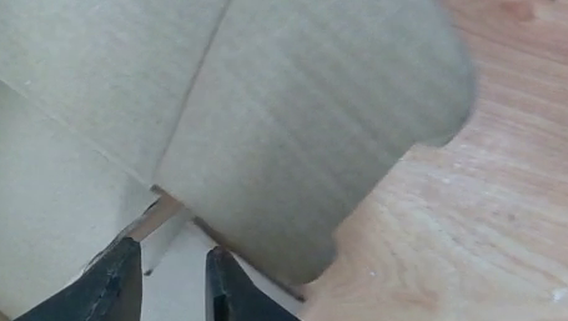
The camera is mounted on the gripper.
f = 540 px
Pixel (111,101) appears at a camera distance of 18cm.
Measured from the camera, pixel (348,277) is 18cm away.
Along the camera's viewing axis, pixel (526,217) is 17cm out.
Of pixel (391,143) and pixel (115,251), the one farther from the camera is pixel (391,143).
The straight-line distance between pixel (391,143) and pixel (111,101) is 9cm.
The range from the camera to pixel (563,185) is 17cm.
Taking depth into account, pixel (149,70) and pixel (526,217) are 12cm apart.
